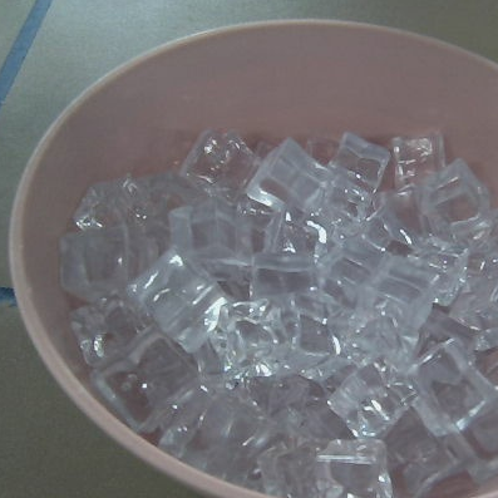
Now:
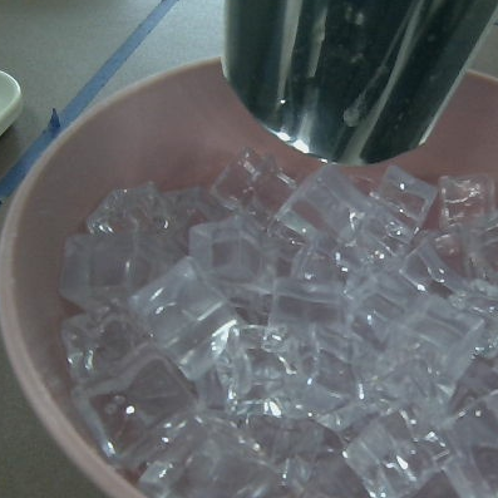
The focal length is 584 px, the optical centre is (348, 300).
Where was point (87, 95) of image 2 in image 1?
[10, 71]
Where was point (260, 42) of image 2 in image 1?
moved
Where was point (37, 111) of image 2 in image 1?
out of view
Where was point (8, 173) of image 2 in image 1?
out of view
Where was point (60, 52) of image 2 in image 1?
out of view
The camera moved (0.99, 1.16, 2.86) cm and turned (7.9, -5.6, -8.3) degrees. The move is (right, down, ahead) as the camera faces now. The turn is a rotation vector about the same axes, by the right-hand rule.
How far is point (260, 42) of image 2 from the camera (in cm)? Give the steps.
In image 1: it moved, so can't triangulate
Estimated depth ≈ 19.2 cm
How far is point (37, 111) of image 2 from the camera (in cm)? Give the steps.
In image 1: out of view, so can't triangulate
Estimated depth ≈ 33.3 cm
